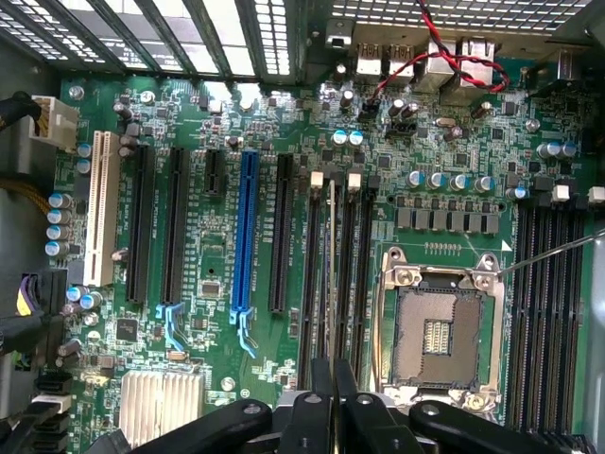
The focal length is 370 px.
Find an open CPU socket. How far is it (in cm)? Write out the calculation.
Position in the image: (440, 331)
Endpoints: (394, 330), (500, 336)
Apparent size = sqrt((500 - 394)^2 + (336 - 330)^2) = 106 px
True size ≈ 6.4 cm
Depth = focal length * true size / apparent size = 370 * 6.4 / 106 = 22.3 cm
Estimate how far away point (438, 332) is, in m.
0.22
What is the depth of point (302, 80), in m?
0.22
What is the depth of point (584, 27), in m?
0.18
